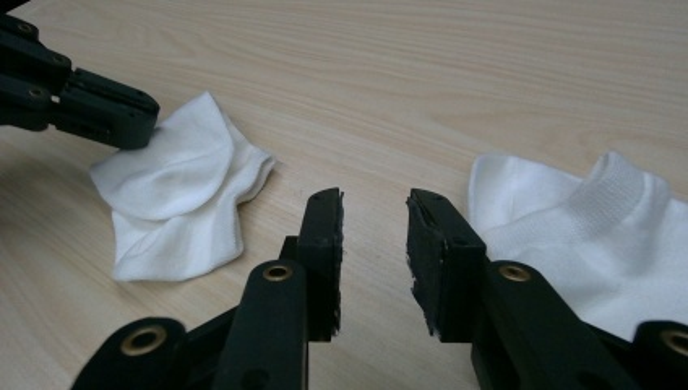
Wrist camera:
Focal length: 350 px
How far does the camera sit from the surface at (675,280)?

4.8 in

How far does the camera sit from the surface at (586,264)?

5.1 in

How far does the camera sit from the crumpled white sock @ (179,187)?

7.4 in

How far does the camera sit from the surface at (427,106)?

8.4 in

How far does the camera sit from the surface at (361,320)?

5.6 in

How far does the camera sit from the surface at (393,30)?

10.6 in

